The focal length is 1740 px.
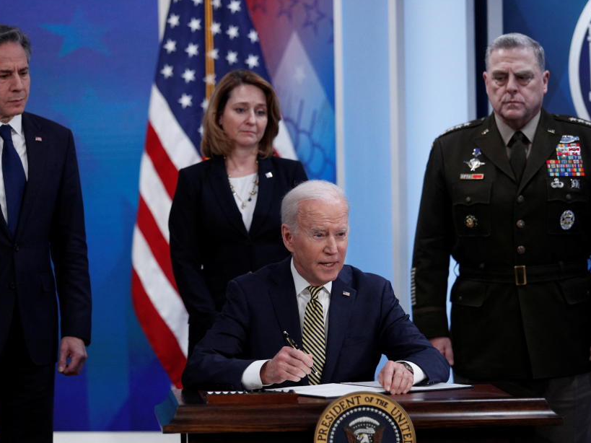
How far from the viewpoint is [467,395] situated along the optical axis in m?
3.99

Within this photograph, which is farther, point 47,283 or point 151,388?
point 151,388

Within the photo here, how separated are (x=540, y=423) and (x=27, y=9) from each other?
234 inches

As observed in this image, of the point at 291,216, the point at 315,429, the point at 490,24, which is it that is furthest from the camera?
the point at 490,24

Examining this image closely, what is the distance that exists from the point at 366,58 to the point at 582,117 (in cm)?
126

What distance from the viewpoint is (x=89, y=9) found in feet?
29.9

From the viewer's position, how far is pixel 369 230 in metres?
9.18

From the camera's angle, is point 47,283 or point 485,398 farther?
point 47,283

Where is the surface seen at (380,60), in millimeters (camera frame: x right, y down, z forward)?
(446, -846, 9117)

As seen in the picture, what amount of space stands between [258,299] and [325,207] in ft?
1.11

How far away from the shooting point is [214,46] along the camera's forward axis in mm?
8978

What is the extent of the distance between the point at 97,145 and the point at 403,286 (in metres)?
1.77

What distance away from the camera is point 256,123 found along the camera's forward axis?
676cm

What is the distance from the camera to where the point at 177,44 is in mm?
8968

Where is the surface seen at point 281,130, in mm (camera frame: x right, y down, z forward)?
(-71, -475, 9050)

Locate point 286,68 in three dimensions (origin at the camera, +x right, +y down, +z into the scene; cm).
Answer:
(-5, -79, 904)

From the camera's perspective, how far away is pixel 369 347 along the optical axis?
4948 mm

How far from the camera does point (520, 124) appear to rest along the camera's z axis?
6223 mm

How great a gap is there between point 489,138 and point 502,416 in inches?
107

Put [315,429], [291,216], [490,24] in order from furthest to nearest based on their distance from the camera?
[490,24] > [291,216] > [315,429]

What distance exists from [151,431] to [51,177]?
3.57m

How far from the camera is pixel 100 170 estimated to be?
9.14 m

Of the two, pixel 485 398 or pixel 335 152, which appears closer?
pixel 485 398
